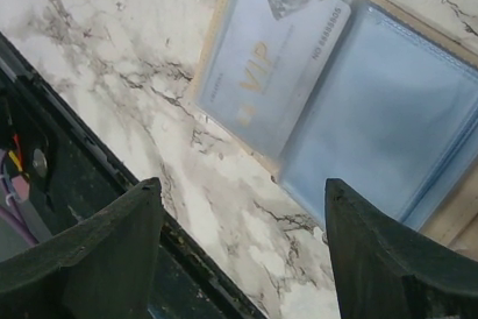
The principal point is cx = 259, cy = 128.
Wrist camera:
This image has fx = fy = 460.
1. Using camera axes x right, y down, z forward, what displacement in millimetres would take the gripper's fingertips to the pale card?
[12, -50, 66]
